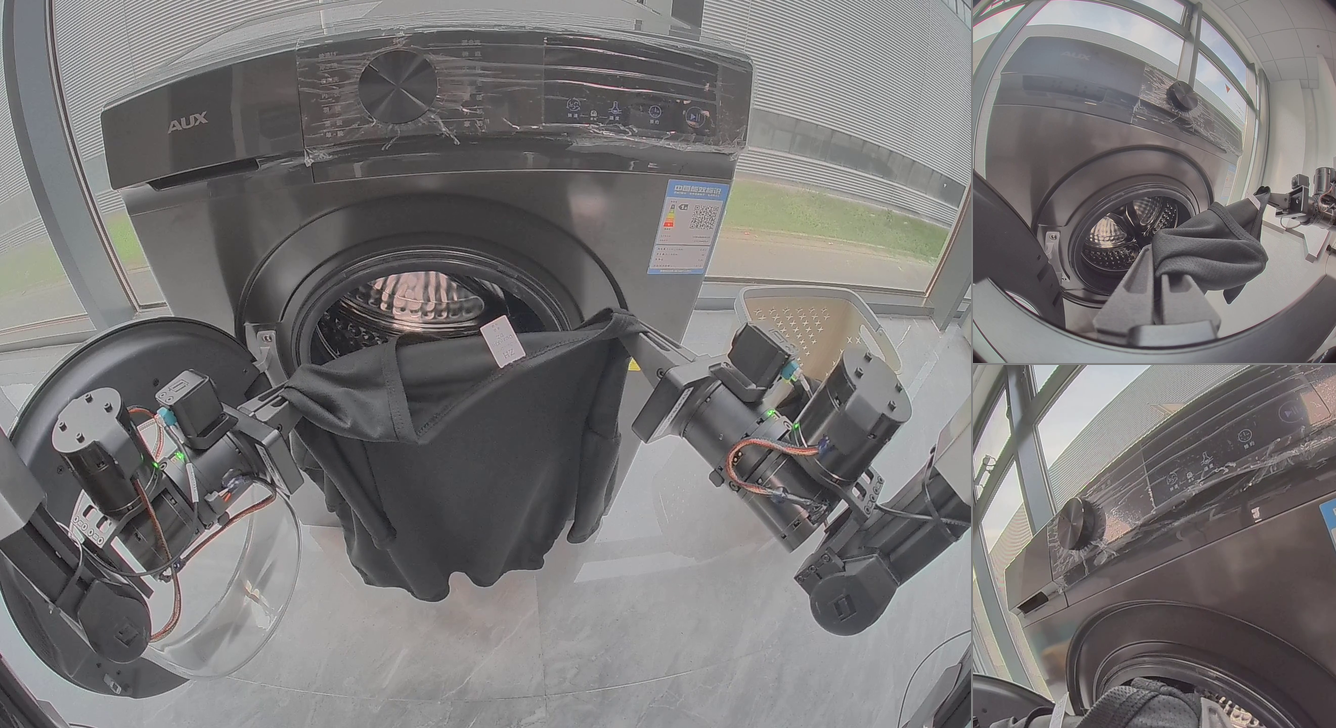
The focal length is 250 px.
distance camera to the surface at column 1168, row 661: 0.24 m
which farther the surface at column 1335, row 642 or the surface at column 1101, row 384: The surface at column 1101, row 384
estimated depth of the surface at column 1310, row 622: 0.15 m
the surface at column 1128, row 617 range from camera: 0.27 m
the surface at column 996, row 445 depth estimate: 2.01 m
